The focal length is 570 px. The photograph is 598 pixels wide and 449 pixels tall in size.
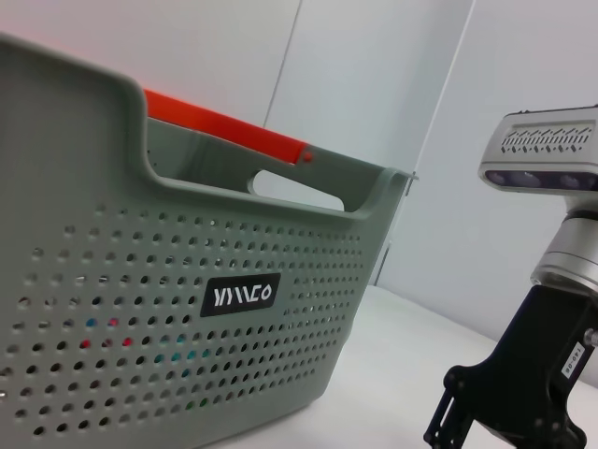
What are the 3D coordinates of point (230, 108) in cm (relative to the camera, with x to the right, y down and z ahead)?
(-6.6, -12.5, 59.6)

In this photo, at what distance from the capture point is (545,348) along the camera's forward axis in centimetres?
30.0

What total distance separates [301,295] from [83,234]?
164 mm

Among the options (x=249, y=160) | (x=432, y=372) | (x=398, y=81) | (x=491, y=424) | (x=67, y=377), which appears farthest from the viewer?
(x=398, y=81)

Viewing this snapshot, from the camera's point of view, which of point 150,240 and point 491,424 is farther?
point 491,424

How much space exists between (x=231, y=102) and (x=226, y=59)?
1.75 inches

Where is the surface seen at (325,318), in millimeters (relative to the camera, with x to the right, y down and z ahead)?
(23, 63, 394)

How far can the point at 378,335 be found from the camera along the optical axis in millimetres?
694

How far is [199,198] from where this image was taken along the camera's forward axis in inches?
10.30

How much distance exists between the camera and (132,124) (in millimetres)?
222

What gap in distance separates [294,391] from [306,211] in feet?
0.48

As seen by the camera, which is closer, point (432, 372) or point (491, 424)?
point (491, 424)

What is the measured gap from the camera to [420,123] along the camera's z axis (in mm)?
902

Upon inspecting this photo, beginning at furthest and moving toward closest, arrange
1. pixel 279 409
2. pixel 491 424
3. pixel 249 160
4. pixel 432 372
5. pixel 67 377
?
pixel 432 372, pixel 249 160, pixel 279 409, pixel 491 424, pixel 67 377

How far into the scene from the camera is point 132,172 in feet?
0.76

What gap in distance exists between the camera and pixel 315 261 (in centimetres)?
35.6

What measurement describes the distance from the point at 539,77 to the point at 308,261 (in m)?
0.65

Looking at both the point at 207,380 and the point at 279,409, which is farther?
the point at 279,409

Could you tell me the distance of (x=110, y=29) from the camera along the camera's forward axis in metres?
0.47

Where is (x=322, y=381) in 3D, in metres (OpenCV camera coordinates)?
(0.022, 0.115, 0.430)

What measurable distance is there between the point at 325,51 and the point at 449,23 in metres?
0.29

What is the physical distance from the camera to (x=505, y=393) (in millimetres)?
300

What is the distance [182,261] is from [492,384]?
17.7cm
